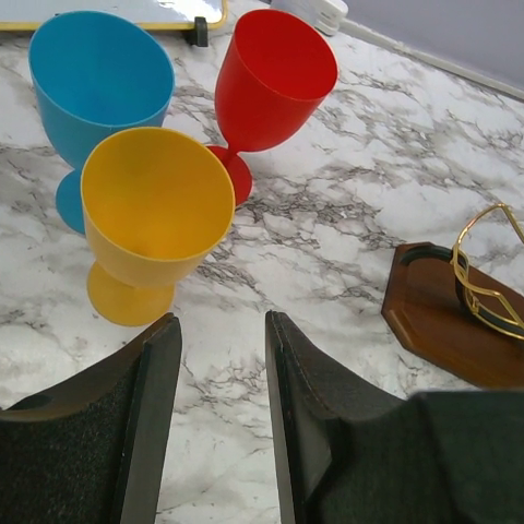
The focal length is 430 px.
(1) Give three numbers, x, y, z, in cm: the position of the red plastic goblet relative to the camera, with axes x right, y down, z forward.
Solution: (2.9, -15.9, 34.6)
